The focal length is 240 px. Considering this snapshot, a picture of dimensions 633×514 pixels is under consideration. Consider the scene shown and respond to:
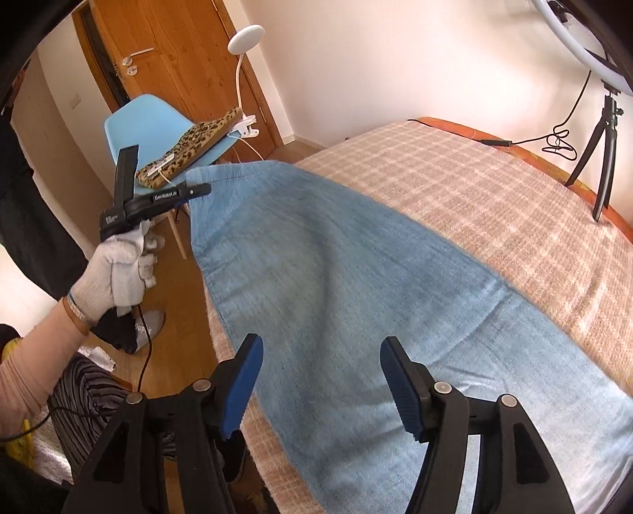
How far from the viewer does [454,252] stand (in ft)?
0.709

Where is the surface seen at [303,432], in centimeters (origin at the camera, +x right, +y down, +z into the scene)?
(-1.1, 11.7, 15.0)

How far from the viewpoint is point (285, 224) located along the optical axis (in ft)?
1.036

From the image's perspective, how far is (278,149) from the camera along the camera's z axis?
5.212ft

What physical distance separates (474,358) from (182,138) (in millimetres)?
1114

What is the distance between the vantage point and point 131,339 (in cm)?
77.6

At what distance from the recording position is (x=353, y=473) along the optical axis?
0.119 meters

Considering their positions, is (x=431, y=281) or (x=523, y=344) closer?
(x=523, y=344)

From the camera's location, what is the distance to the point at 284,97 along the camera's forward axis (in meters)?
1.306

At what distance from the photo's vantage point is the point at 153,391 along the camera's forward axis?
669 millimetres

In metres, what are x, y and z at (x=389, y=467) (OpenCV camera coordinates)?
(0.045, 0.126, 0.115)

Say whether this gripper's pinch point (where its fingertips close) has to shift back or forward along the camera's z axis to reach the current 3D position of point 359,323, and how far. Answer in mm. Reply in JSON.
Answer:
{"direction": "forward", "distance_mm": 67}

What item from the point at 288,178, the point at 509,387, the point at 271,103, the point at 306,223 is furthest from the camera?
the point at 271,103

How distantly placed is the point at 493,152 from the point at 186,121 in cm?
112.6

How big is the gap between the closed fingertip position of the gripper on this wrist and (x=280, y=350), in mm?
81

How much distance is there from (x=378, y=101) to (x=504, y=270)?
721mm

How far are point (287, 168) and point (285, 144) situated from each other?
1.451 metres

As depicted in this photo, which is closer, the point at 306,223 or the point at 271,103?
the point at 306,223

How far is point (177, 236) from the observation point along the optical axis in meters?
1.067

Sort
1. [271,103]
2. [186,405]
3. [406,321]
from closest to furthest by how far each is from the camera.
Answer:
[186,405], [406,321], [271,103]

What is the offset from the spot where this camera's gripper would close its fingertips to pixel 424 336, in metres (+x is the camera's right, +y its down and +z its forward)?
(0.081, 0.013, 0.044)

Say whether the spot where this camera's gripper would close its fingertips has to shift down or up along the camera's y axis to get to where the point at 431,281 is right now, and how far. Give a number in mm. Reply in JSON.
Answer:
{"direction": "up", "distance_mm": 29}

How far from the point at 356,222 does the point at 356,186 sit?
9.9 cm

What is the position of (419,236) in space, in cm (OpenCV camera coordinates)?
(10.7, -3.8, 24.3)

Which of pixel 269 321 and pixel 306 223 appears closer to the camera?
pixel 269 321

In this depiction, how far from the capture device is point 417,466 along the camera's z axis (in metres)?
0.109

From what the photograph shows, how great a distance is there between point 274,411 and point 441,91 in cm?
70.3
